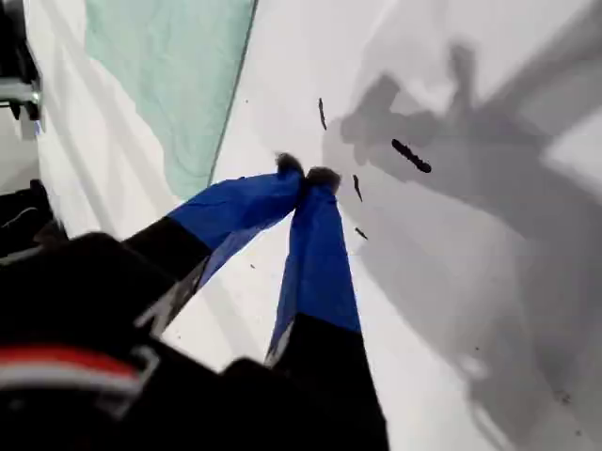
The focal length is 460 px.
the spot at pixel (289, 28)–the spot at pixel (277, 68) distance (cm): 1.7
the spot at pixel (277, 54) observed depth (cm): 19.2
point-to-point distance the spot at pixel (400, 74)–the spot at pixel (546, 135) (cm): 4.9
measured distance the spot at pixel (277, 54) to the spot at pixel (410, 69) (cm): 6.8
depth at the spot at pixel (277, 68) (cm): 19.3
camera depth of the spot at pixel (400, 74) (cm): 14.8
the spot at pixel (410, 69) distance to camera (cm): 14.4
